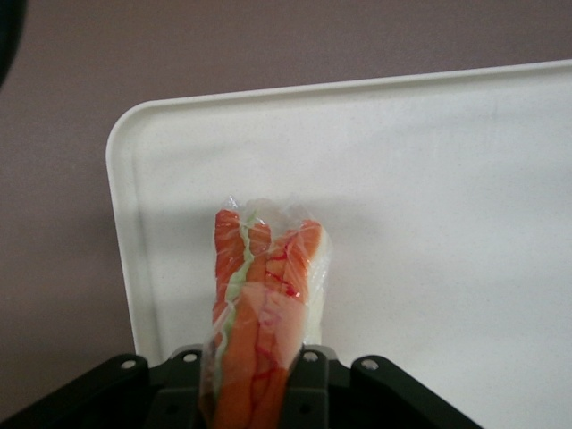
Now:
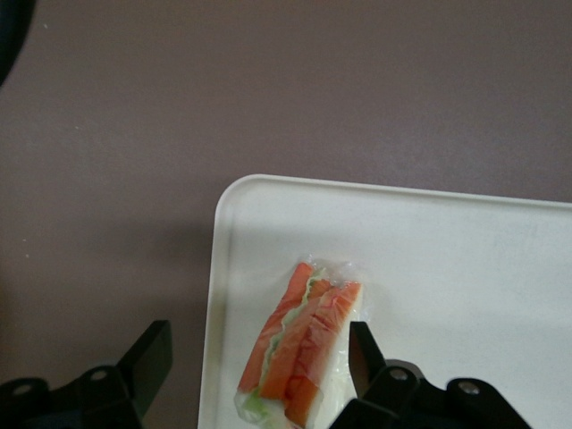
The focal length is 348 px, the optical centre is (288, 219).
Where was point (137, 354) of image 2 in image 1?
on the gripper
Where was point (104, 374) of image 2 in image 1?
on the gripper
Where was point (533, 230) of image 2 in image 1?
[492, 108]
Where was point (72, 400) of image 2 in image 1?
on the gripper
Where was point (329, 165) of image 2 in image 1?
[236, 76]
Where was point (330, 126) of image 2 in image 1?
[227, 25]
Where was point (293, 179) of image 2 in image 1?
[193, 100]
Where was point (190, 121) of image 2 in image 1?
[52, 54]
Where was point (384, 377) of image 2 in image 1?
on the gripper
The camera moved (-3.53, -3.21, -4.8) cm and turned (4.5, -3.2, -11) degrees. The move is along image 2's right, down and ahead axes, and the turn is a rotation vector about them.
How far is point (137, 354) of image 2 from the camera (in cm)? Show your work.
Match in image 1: it moves with the camera, so can't triangulate
Depth ≈ 12.2 cm
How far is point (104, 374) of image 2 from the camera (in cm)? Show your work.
Match in image 1: it moves with the camera, so can't triangulate
Depth ≈ 10.9 cm
